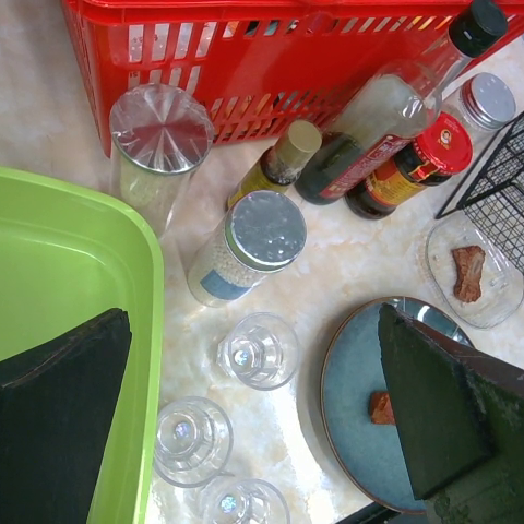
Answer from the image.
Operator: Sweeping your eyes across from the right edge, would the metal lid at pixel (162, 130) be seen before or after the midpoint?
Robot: after
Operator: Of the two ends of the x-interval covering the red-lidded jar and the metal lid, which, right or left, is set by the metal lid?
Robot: left
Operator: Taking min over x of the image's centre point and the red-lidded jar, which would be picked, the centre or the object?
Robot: the centre
